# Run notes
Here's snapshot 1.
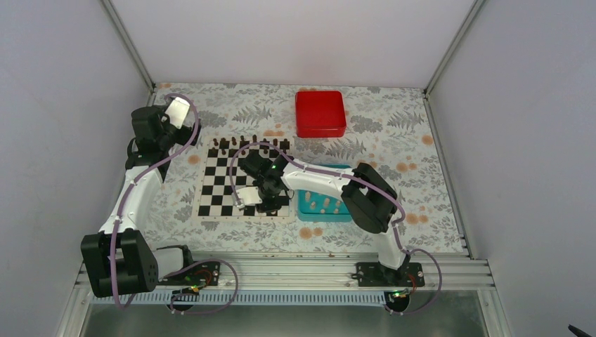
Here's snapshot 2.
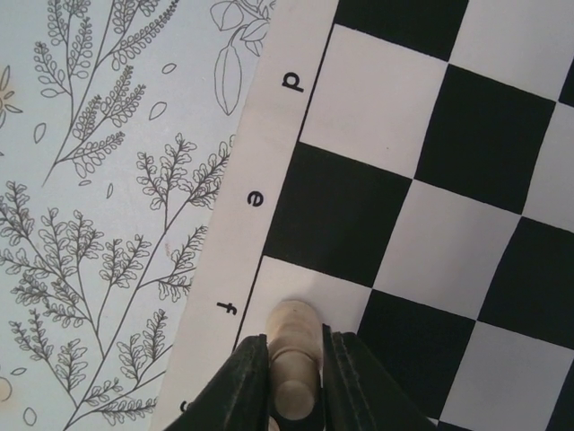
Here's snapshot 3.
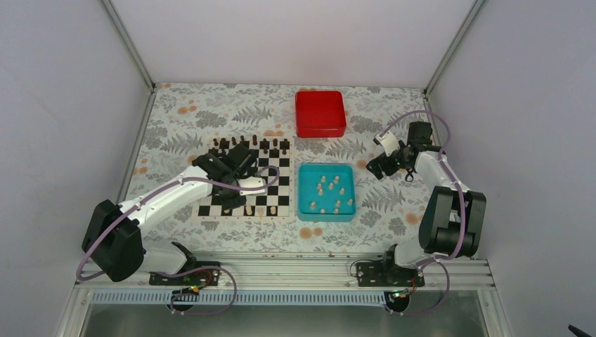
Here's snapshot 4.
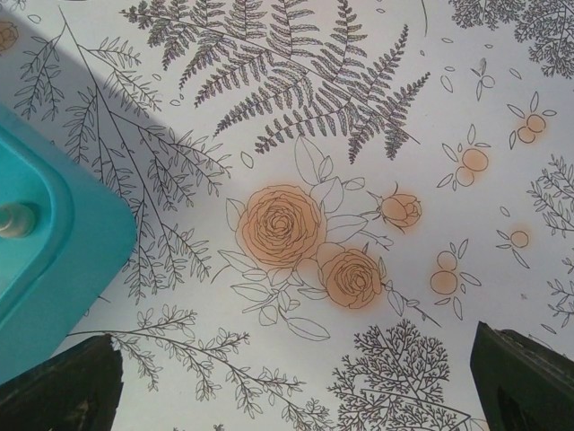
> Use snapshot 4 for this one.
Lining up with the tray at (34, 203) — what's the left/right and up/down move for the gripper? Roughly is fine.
left: 13 centimeters, up: 0 centimeters
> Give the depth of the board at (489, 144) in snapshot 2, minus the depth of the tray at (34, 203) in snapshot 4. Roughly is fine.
-6 centimeters
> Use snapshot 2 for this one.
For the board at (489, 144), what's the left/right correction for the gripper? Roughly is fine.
right: 6 centimeters
